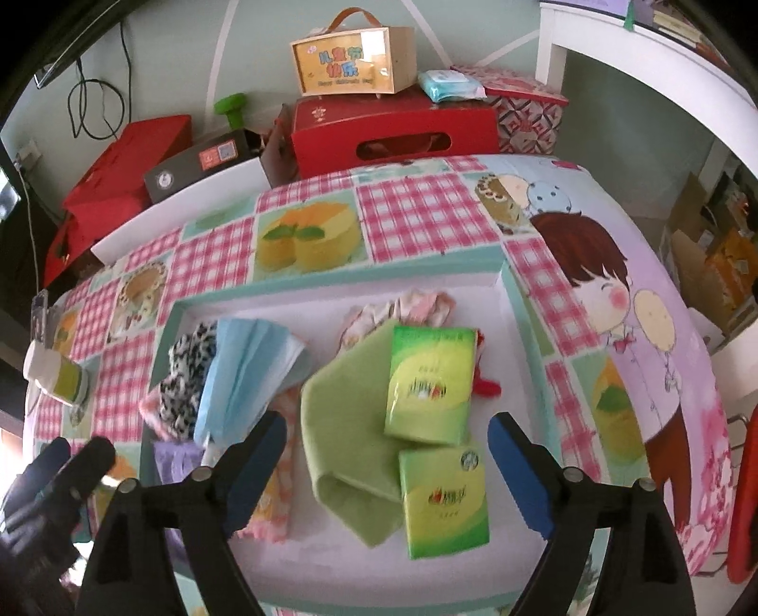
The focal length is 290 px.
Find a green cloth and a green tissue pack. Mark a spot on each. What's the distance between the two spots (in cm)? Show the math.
Green cloth: at (354, 465), depth ~ 13.9 cm
Green tissue pack: at (432, 360), depth ~ 15.3 cm
Offset across the image ~ 6.8 cm
Depth offset = 15.3 - 13.9 = 1.4 cm
Straight-line distance = sqrt(offset across the image**2 + depth offset**2) = sqrt(6.8**2 + 1.4**2) = 6.9 cm
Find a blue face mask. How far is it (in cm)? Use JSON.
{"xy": [259, 360], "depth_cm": 16.7}
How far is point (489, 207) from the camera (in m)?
0.273
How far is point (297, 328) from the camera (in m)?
0.223
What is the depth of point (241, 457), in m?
0.075
